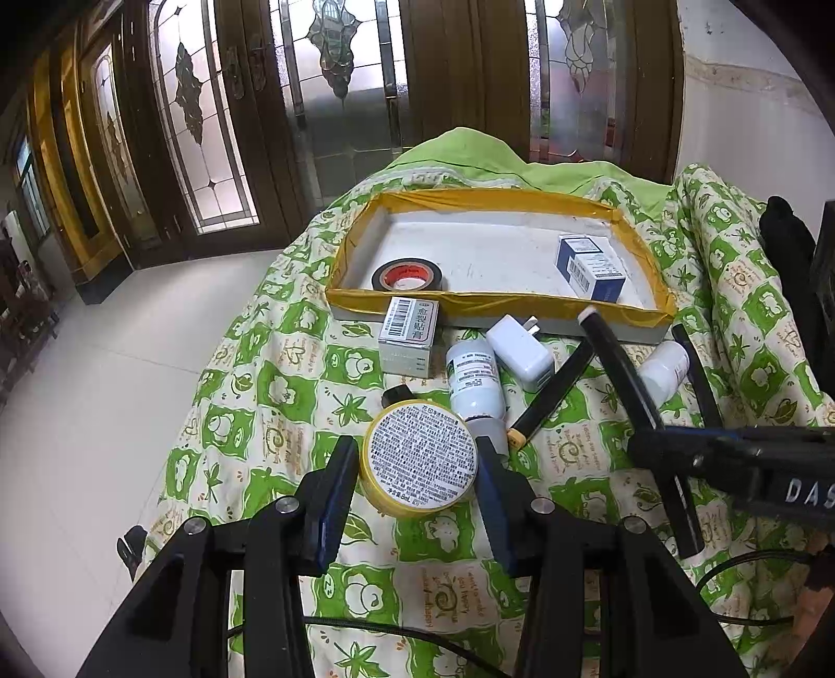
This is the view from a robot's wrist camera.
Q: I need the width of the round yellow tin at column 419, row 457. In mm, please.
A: 39 mm
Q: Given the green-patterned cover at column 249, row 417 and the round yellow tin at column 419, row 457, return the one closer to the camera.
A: The round yellow tin
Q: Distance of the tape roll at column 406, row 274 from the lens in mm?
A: 292 mm
